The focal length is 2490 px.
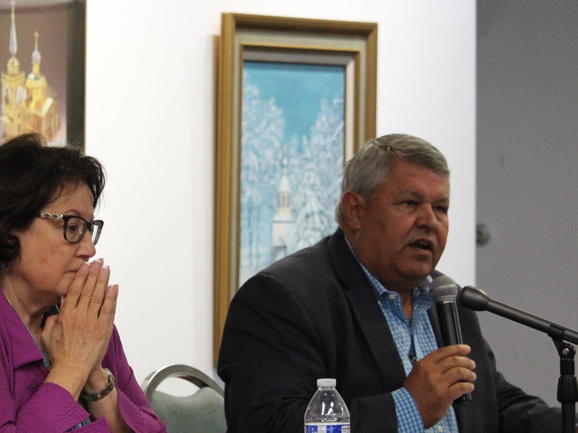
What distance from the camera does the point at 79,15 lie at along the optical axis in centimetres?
737

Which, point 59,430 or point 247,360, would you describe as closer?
point 59,430

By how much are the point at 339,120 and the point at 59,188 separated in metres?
3.79

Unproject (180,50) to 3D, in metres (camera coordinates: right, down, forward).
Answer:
(-0.33, -0.51, 7.69)

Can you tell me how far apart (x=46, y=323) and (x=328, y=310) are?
4.24 ft

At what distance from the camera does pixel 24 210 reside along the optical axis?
171 inches

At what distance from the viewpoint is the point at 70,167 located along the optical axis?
14.8 feet

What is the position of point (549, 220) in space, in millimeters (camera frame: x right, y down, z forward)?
(1247, 20, 11875)

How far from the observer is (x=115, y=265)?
7.49m

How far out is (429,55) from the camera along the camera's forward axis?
27.8 ft

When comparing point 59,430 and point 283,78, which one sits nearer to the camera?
point 59,430

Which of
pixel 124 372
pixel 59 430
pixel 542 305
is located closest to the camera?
pixel 59 430

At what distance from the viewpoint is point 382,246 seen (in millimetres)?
5768

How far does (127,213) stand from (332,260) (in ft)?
5.71

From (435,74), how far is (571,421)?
427 centimetres

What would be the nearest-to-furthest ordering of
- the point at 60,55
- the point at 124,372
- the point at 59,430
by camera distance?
the point at 59,430
the point at 124,372
the point at 60,55

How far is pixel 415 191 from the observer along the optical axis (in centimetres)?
579

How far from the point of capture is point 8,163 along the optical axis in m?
4.45

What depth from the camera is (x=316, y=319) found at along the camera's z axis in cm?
551

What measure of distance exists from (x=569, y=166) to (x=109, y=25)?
4625 millimetres

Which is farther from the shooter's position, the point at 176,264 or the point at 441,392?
the point at 176,264

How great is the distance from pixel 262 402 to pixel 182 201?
2.48 metres

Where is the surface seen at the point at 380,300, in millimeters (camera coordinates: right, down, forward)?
(215, 198, 5849)
